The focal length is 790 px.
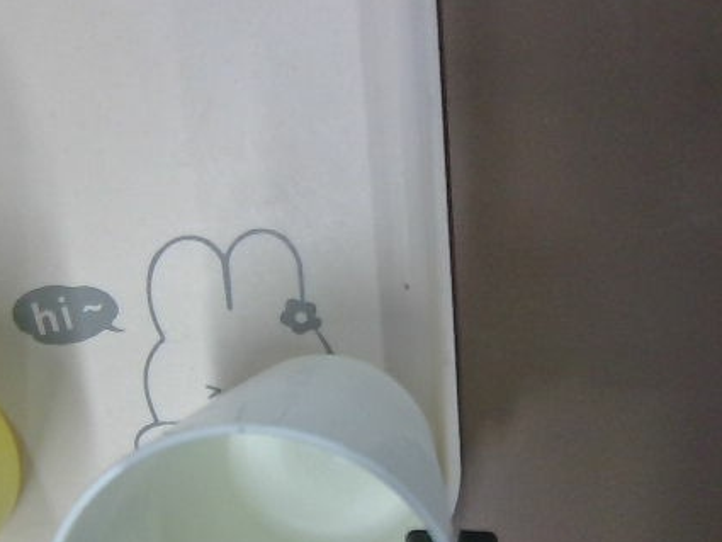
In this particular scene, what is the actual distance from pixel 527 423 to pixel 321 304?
0.066 meters

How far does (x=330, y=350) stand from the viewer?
21.4 centimetres

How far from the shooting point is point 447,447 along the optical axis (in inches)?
8.32

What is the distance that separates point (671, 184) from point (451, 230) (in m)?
0.059

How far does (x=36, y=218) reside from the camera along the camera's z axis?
213mm

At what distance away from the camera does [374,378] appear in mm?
204

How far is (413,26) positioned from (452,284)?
6.7 cm

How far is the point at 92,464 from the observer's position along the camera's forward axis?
22.4 cm

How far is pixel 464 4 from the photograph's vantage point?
7.83 inches

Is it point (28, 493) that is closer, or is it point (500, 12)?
point (500, 12)

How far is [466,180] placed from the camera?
206 mm

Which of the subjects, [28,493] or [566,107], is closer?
[566,107]

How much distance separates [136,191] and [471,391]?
0.104m

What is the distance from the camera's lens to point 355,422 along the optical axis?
0.520 ft

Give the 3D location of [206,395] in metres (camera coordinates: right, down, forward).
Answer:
(-0.042, 0.034, 0.218)

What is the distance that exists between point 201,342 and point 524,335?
8.8 centimetres

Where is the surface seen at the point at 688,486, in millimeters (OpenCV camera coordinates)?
(92, 61, 215)

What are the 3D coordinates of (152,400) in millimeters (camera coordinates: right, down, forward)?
(-57, 36, 219)

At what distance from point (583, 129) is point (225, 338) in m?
0.110

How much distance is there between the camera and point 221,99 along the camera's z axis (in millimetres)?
205
